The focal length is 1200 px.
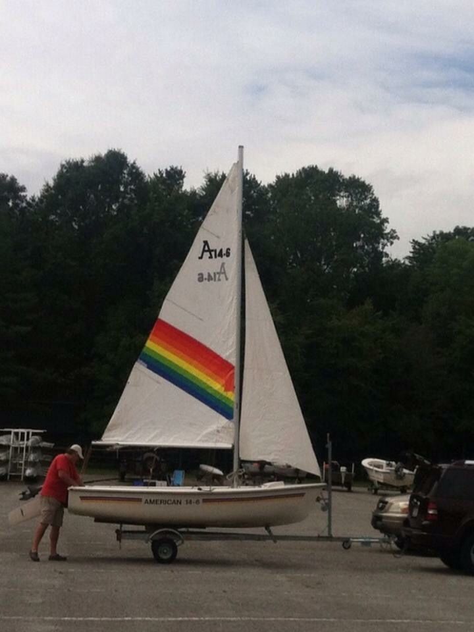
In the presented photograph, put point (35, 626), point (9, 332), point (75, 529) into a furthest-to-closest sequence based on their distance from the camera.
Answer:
point (9, 332) > point (75, 529) > point (35, 626)

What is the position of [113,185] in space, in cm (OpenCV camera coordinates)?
(-732, -771, 7131)

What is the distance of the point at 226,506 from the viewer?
18.9m

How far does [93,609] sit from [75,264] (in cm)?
5470

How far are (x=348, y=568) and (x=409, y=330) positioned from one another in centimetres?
5594

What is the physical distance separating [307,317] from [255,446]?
5065 cm

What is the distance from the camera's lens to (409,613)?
13789 mm

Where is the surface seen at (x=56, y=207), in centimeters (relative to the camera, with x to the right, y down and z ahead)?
(-1074, -644, 7144)

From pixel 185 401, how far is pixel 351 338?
1896 inches

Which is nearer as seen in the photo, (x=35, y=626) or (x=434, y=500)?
(x=35, y=626)

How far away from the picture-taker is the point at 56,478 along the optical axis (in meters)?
19.1

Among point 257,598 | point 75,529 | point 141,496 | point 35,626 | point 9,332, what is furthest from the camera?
point 9,332

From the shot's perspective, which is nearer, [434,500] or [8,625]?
[8,625]

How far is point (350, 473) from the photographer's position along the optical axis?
49.8 meters

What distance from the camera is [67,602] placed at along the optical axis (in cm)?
1387

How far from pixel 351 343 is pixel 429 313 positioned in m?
12.7

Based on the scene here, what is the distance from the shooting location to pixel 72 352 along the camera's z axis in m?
67.6

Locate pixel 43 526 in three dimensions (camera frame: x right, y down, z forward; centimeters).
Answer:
(-299, 326, 1862)

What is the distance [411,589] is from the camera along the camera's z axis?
1634cm

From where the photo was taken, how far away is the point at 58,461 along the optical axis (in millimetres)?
19000

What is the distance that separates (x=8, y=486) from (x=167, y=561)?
85.5 feet

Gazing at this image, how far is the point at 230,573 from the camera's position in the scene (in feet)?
58.4

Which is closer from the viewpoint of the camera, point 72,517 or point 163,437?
point 163,437
